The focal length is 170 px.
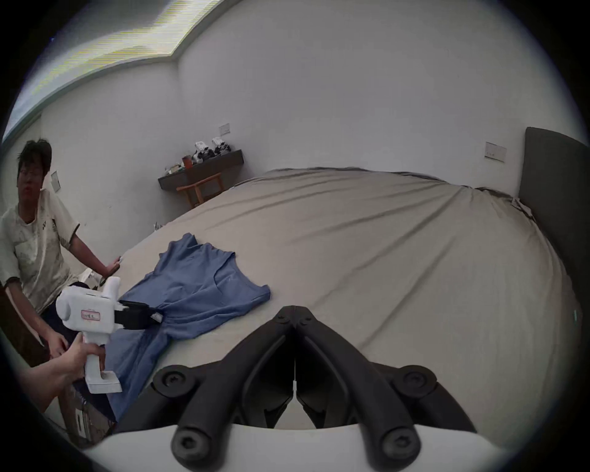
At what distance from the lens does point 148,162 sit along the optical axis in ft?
4.772

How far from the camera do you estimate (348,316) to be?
0.897ft

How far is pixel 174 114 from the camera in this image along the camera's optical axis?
4.915ft

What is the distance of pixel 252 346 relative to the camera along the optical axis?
69mm

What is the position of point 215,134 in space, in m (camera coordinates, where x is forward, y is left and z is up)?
(1.556, 0.852, 1.097)

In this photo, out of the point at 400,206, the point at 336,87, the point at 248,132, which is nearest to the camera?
the point at 400,206

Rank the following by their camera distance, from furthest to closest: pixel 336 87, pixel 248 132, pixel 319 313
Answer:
pixel 248 132 > pixel 336 87 > pixel 319 313

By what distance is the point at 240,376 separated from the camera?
0.160 ft

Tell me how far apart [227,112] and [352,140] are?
3.992 feet

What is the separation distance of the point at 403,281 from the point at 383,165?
92.3 cm

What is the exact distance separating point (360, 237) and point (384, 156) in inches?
31.39

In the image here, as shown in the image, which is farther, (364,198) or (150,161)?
(150,161)

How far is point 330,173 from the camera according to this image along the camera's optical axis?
1.057 m

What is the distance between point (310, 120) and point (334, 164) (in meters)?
0.358

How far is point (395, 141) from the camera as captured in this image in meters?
0.842

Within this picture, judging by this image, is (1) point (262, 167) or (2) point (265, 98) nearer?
(2) point (265, 98)

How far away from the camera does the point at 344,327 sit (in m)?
0.258

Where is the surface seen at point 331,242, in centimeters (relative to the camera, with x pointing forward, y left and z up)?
(46.0, -9.8, -1.5)

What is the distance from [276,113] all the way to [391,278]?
1356 millimetres

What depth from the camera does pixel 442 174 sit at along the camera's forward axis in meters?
0.771

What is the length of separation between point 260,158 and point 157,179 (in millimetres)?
1340

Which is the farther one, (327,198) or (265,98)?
(265,98)

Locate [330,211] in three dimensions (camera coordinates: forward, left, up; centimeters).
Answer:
(61.1, -12.7, 8.9)
